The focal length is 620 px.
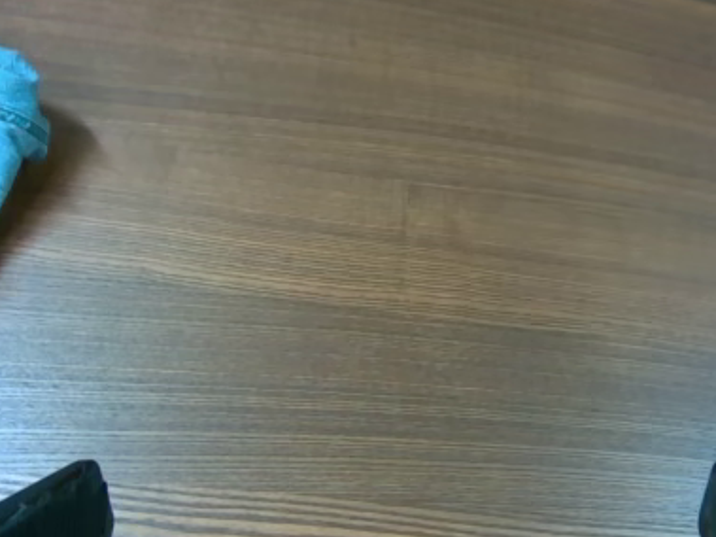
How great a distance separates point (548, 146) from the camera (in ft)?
1.572

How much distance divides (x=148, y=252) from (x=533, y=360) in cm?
25.7

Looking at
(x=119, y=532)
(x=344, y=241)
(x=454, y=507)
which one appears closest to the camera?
(x=119, y=532)

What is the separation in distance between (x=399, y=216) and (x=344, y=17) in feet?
0.620

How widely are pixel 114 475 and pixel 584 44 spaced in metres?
0.498

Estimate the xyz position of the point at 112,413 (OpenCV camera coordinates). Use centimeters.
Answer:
(-13.5, 8.0, 35.2)

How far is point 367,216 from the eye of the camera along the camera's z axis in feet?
1.407

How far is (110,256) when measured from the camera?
0.392 metres

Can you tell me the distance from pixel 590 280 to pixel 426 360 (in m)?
0.140

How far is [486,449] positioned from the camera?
369mm

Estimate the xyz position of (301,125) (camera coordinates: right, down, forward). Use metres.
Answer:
(-0.040, -0.104, 0.454)

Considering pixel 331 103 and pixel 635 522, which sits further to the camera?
pixel 331 103

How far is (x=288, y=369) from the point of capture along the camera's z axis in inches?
14.77

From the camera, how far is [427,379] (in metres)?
0.383

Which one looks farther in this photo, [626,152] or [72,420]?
[626,152]

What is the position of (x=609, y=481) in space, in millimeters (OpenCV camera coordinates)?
(158, 133, 370)

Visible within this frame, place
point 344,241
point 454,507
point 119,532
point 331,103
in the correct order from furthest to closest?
point 331,103
point 344,241
point 454,507
point 119,532

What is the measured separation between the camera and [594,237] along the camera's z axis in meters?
0.448

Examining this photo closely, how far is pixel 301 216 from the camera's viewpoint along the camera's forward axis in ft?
1.383

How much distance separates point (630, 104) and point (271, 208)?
1.063 feet

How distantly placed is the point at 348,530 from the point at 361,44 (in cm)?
36.2

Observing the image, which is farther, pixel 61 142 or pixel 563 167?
pixel 563 167

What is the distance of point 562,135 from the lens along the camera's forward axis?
487 mm
